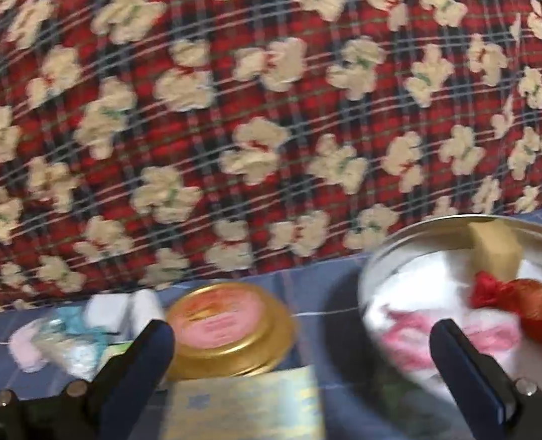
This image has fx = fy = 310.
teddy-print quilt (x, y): (x=259, y=92)
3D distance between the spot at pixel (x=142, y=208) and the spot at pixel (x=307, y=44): 10.1 inches
